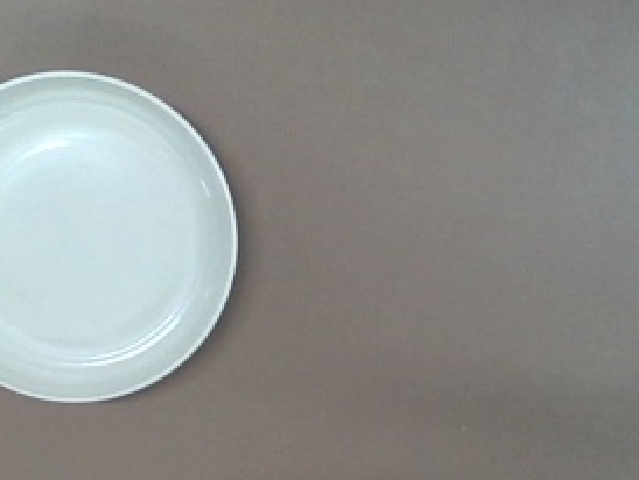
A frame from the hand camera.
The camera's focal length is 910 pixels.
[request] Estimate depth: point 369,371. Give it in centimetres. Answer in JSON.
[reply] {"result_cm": 58.4}
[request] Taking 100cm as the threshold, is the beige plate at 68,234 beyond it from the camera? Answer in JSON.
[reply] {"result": false}
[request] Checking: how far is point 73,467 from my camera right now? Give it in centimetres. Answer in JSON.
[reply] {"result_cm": 56.5}
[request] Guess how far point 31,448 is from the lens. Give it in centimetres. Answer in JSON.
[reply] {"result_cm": 56.1}
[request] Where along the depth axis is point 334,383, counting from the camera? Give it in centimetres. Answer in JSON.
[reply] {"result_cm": 58.1}
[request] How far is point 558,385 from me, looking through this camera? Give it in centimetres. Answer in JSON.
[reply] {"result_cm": 60.1}
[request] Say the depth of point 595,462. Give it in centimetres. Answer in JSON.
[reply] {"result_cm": 61.0}
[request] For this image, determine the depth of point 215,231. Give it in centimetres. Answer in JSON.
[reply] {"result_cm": 54.6}
